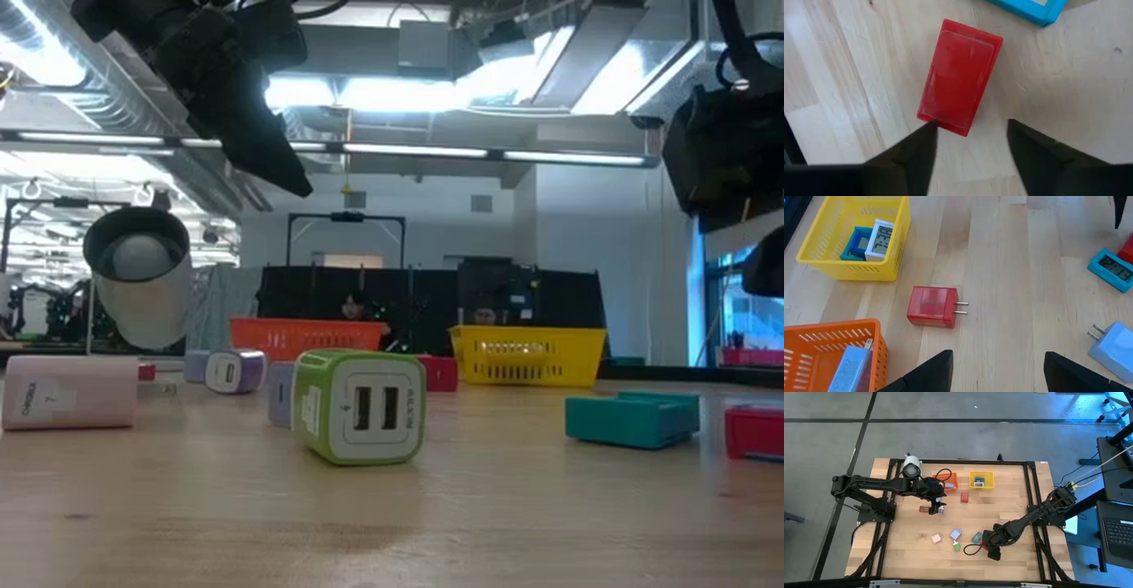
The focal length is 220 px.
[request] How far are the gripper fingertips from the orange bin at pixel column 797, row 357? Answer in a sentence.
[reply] The distance separating the orange bin at pixel column 797, row 357 from the fingertips is 25.2 cm.
